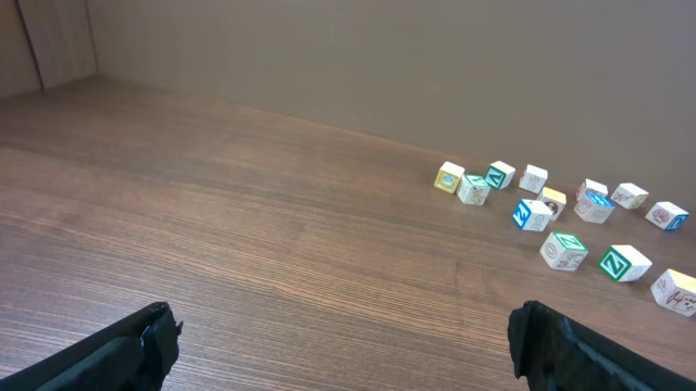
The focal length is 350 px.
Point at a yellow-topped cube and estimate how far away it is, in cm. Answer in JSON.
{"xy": [551, 197], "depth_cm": 48.0}
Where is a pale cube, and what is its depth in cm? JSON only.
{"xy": [624, 264], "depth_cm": 38.8}
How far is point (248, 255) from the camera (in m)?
0.329
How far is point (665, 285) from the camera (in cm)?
37.5
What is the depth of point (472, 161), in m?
0.614
